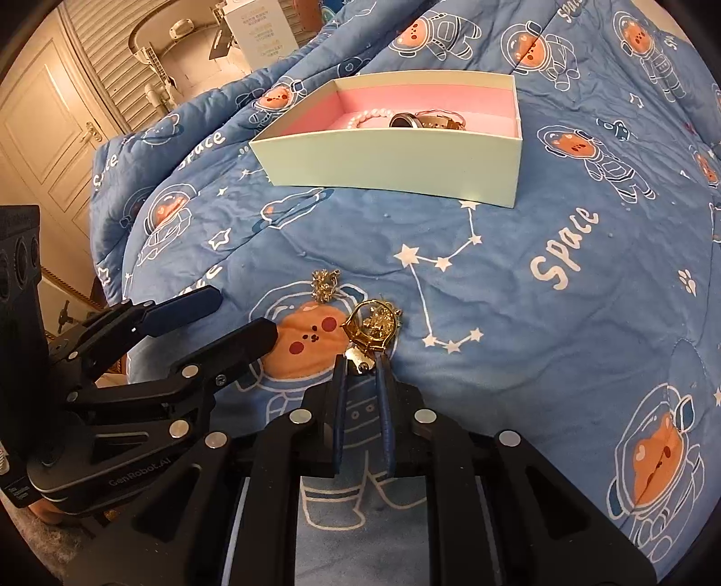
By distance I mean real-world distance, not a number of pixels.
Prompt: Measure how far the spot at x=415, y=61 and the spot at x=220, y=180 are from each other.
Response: 10.6 inches

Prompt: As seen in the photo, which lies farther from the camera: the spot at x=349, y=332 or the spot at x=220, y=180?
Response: The spot at x=220, y=180

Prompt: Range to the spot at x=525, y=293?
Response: 4.6 inches

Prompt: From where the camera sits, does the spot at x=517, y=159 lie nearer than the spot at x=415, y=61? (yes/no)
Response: Yes

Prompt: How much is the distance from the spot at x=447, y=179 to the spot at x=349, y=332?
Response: 4.2 inches

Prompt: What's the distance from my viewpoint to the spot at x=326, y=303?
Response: 5.6 inches

